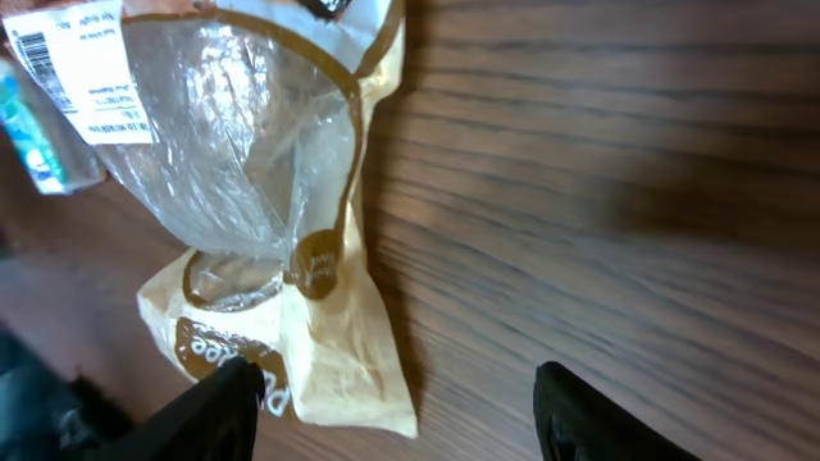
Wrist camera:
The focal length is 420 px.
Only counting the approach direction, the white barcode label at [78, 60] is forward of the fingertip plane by 2.2 in.
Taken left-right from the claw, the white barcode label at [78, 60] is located 3.8 in to the left.
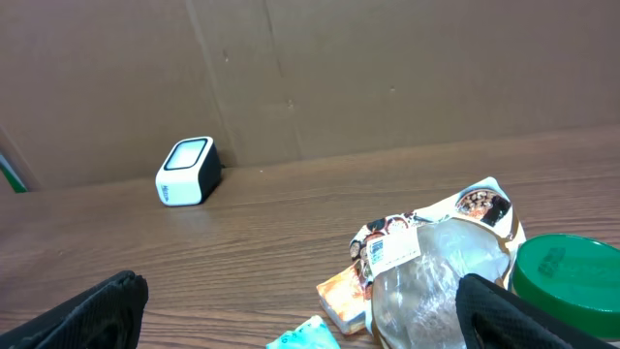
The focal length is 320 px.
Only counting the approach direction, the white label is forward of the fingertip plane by 5.6 in.
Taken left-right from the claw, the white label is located 2.8 in to the right.
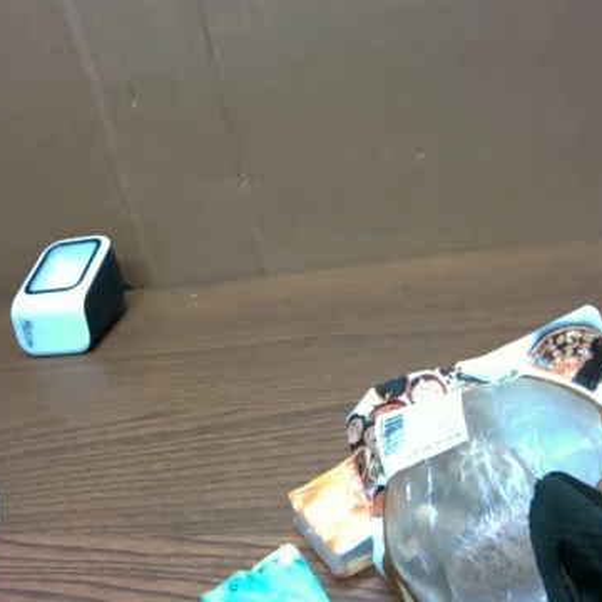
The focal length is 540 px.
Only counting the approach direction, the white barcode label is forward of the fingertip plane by 5.5 in.
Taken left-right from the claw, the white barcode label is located 2.8 in to the right.
